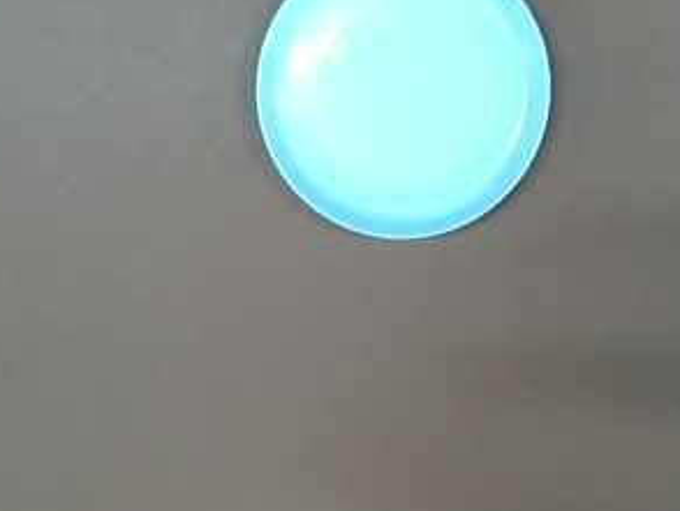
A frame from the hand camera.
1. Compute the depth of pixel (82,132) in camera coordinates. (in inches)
23.9 inches
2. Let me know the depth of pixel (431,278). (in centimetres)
60.2 centimetres
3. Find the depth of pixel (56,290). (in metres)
0.627 metres
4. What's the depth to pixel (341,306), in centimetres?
61.0 centimetres
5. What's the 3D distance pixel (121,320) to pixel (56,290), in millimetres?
49 millimetres
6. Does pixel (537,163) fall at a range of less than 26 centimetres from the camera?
No
